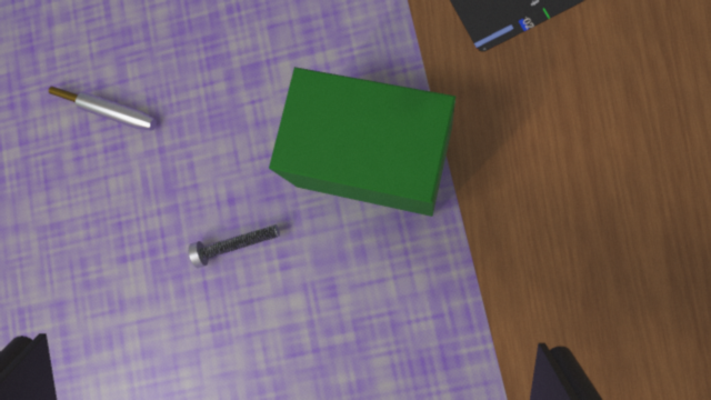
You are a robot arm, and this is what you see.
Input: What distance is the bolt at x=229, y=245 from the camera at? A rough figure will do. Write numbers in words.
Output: Ten inches.
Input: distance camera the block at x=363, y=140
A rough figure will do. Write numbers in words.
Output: Eight inches.
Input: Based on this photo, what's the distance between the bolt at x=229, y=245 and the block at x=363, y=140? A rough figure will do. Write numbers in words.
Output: Three inches.
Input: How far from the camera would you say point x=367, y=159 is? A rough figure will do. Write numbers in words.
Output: Eight inches.
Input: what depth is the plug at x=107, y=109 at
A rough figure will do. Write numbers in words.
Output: Ten inches.
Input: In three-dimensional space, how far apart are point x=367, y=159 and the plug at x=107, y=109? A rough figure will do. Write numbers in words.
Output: Five inches.
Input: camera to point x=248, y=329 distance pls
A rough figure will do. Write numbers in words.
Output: Ten inches.
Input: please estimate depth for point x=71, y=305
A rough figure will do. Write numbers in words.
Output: Ten inches.
